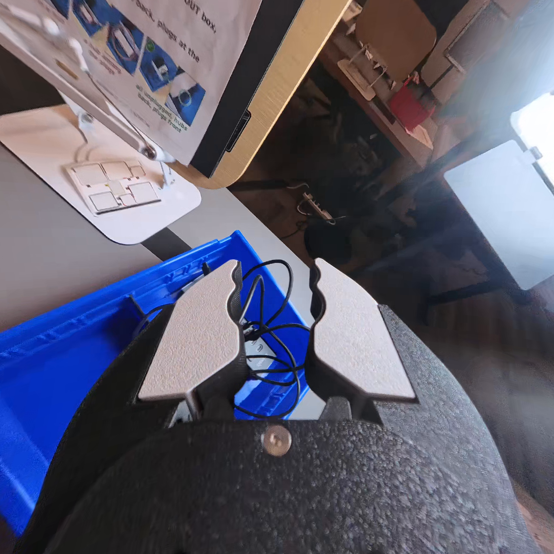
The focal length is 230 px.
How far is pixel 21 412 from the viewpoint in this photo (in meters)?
0.226

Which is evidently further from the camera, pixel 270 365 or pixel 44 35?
pixel 270 365

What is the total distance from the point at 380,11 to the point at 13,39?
1392 millimetres

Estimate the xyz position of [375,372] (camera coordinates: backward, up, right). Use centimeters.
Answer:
(-6.8, -2.8, 2.9)

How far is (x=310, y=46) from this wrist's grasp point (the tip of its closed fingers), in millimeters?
158

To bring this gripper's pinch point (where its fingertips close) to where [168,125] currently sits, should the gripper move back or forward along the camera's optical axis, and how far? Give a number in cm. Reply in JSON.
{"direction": "forward", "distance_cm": 6.8}

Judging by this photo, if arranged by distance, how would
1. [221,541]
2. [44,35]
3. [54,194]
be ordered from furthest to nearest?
1. [54,194]
2. [44,35]
3. [221,541]

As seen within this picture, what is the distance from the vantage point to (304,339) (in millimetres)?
316

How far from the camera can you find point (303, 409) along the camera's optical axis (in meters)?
0.374

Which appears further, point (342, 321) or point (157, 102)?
point (157, 102)

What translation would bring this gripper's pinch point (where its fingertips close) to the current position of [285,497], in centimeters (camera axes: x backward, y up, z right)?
(10.2, -4.8, 0.2)

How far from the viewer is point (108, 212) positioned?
1.069 ft

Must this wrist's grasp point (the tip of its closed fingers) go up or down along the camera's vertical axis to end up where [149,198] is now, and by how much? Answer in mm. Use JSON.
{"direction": "up", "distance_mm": 114}

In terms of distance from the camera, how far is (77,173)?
317 mm

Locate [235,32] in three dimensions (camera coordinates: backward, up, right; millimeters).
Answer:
(-166, 175, -29)

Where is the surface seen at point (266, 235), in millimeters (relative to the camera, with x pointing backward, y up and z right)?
(-464, 84, -21)

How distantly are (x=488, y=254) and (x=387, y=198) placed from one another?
2.233ft

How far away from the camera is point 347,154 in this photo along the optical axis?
2.064 meters

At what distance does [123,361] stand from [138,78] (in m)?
0.240

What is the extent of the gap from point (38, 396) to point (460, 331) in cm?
286.6

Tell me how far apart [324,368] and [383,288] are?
1.977 meters

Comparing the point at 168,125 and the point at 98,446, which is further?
the point at 168,125

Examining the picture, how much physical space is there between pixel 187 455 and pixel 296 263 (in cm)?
43.9

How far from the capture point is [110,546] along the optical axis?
3.7 cm

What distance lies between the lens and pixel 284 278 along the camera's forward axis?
1.472 ft

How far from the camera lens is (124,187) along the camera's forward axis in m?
0.344

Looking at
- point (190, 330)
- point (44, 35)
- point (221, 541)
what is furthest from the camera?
point (44, 35)
